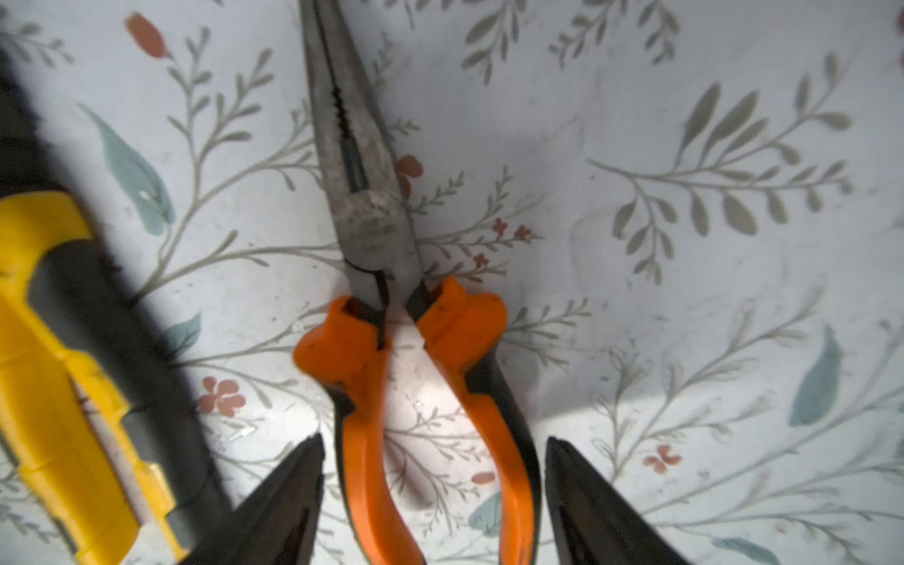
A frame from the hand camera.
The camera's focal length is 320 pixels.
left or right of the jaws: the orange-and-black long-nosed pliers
left
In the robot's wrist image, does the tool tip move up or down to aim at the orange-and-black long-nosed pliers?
up
